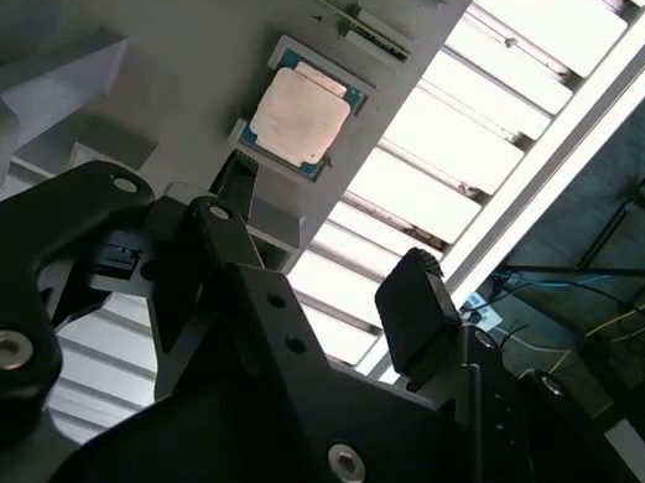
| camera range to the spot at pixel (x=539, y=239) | 130 cm |
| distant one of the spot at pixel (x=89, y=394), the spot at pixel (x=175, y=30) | the spot at pixel (x=89, y=394) |
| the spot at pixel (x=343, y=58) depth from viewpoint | 26 cm |
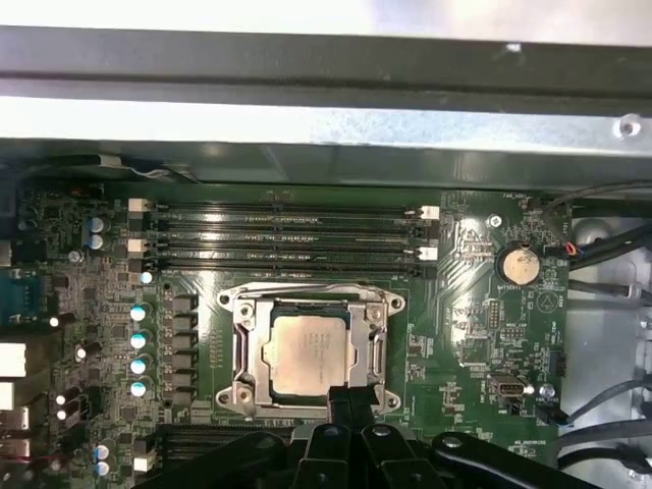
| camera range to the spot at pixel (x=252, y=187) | 22 cm |
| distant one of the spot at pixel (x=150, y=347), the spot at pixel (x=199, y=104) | the spot at pixel (x=150, y=347) |
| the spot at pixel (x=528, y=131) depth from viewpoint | 7 cm |
